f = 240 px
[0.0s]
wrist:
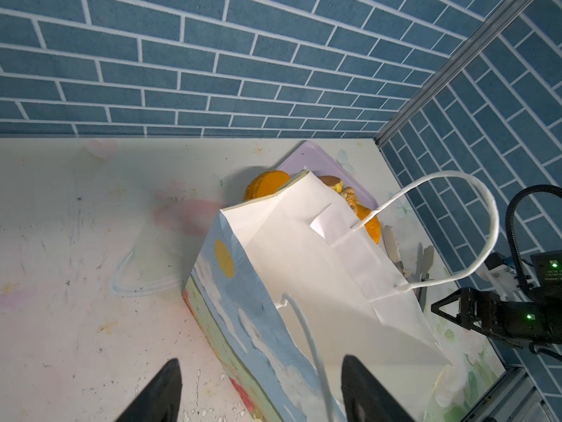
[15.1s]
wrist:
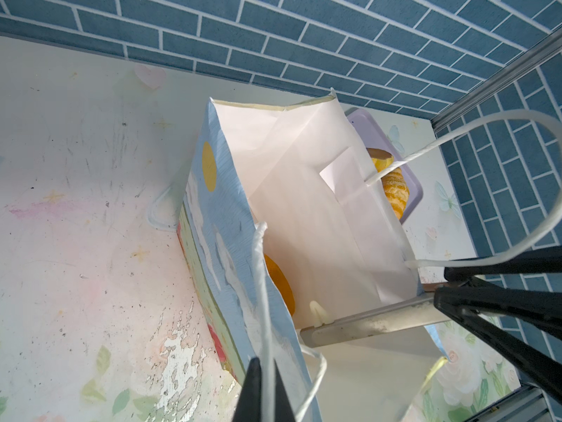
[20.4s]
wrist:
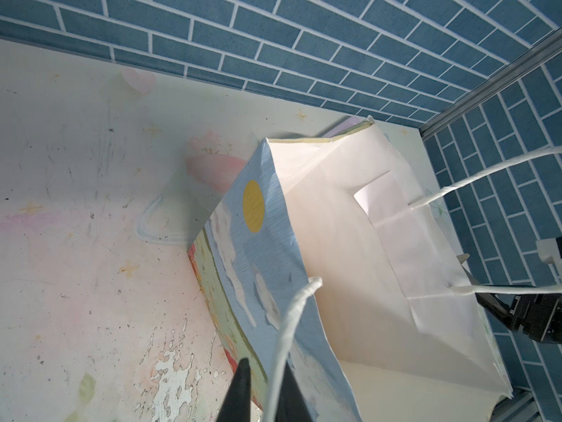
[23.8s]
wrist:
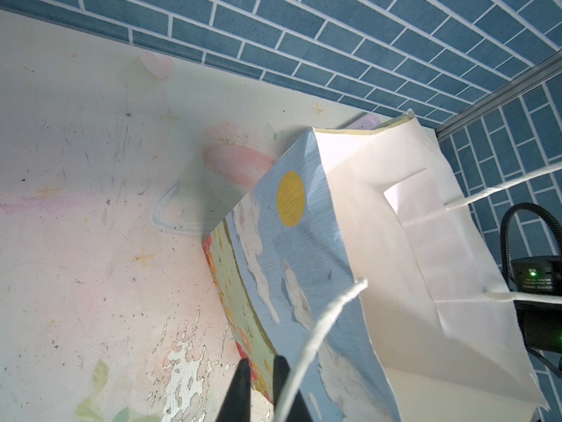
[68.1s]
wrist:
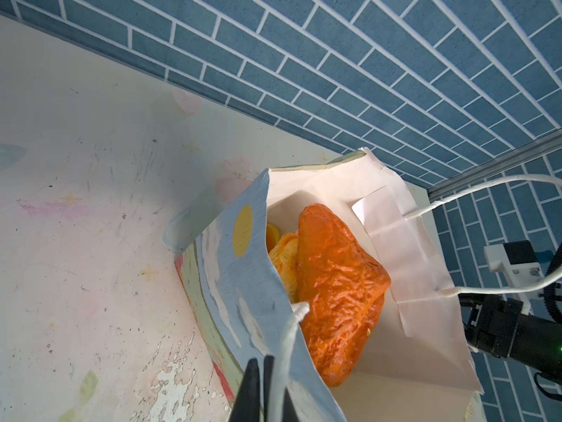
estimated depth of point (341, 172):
7.4 inches
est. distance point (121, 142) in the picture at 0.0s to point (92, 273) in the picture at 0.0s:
9.8 inches
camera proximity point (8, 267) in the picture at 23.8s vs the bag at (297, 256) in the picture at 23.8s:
The bag at (297, 256) in the picture at 23.8s
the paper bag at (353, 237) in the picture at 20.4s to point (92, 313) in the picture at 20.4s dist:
12.8 inches
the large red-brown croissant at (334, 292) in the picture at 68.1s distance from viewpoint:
6.9 inches
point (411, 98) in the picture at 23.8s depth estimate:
27.0 inches
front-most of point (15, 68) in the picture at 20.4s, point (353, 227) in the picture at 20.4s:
Point (353, 227) in the picture at 20.4s
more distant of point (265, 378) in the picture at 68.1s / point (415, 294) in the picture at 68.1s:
Point (415, 294) in the picture at 68.1s
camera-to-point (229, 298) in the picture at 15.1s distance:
6.2 inches
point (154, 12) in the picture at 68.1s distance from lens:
14.8 inches
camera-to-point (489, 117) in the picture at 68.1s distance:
23.9 inches
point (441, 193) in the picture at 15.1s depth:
27.9 inches
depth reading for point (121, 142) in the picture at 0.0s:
18.0 inches
